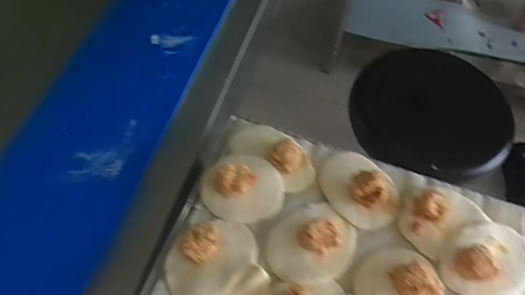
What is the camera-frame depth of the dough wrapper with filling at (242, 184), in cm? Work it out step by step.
Edge pixels: (200, 188), (284, 188)
True span across the line of sight ≈ 10.4 cm
Span in pixels = 284 - 200 = 84 px
Focal length ≈ 430 px
Distance from the camera = focal length * true span / span in pixels = 430 * 10.4 / 84 = 53.2 cm
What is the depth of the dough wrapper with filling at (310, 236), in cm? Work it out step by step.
Edge pixels: (266, 241), (357, 241)
True span across the line of sight ≈ 10.4 cm
Span in pixels = 357 - 266 = 91 px
Distance from the camera = focal length * true span / span in pixels = 430 * 10.4 / 91 = 49.1 cm
